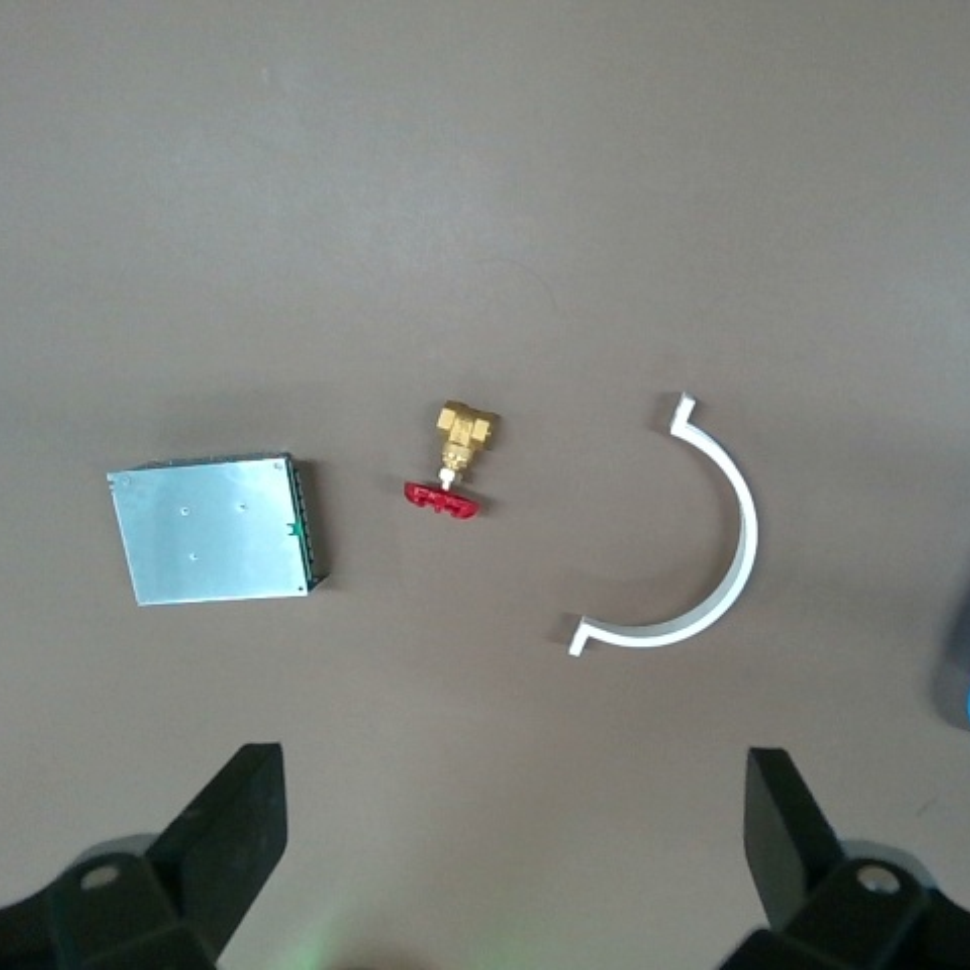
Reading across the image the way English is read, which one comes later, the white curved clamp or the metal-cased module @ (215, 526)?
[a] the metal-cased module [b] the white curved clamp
b
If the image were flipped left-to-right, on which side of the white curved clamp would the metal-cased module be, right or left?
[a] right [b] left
a
